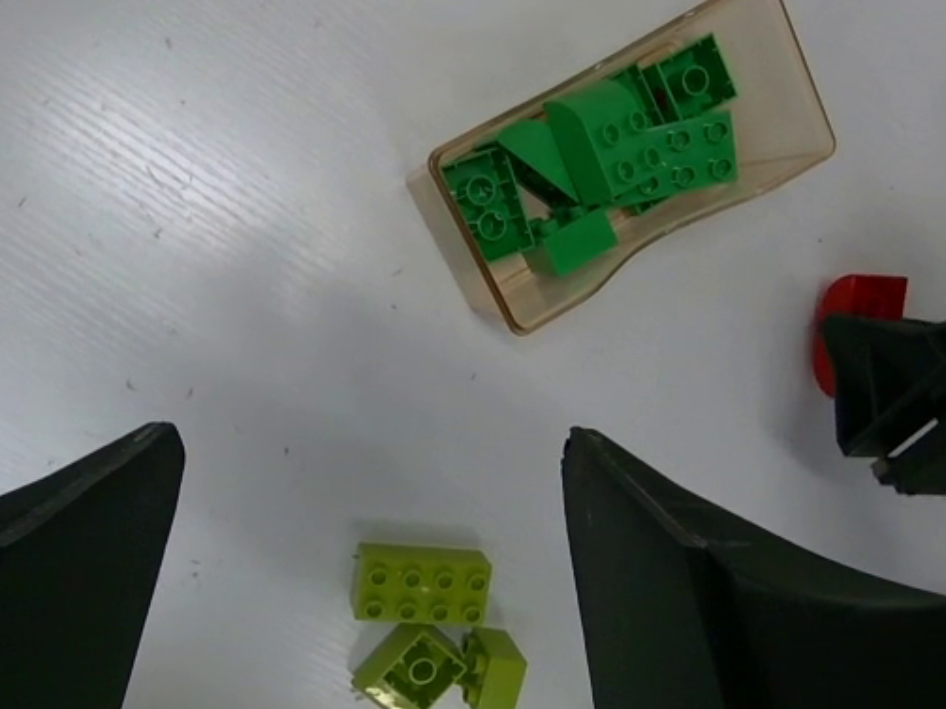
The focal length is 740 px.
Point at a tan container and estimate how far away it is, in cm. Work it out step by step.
Location: (785, 130)
Endpoints: (448, 259), (806, 64)
Apparent span = sqrt((806 - 448)^2 + (259 - 64)^2) = 408 px
True span ≈ 20.4 cm
Distance from the camera = focal length * true span / apparent span = 740 * 20.4 / 408 = 37.0 cm
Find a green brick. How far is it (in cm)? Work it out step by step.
Location: (433, 585)
Endpoints: (355, 581), (488, 590)
Apparent span = sqrt((488 - 355)^2 + (590 - 581)^2) = 133 px
True span ≈ 6.4 cm
Distance from the camera = focal length * true span / apparent span = 740 * 6.4 / 133 = 35.6 cm
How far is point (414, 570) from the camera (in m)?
0.342
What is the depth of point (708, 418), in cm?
38.3
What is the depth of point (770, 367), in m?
0.386
